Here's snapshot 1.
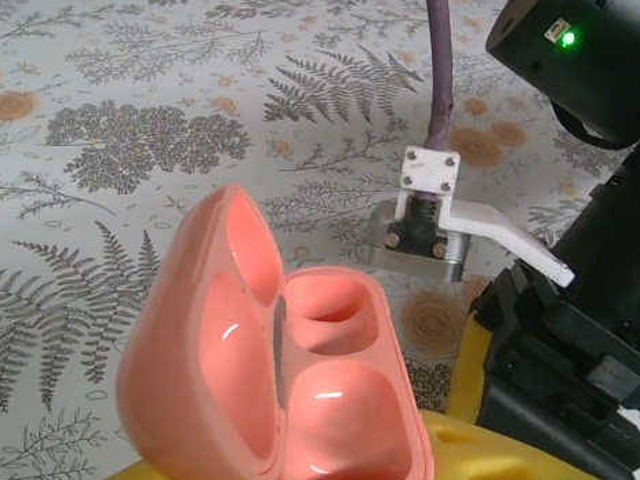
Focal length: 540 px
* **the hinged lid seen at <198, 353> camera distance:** 58 millimeters.
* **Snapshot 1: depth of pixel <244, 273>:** 90 millimeters.
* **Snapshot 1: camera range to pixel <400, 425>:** 72 millimeters.
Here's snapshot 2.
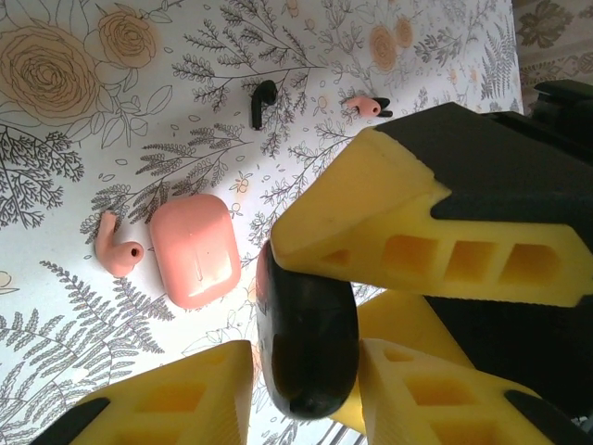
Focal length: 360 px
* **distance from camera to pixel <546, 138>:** 96 millimeters.
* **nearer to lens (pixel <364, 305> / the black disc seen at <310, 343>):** The black disc seen at <310, 343>.
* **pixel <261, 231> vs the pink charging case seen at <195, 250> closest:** The pink charging case seen at <195, 250>.
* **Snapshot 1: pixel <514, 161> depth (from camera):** 418 millimeters.
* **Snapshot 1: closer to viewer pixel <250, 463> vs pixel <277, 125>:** Pixel <250, 463>.
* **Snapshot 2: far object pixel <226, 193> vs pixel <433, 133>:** Pixel <226, 193>.
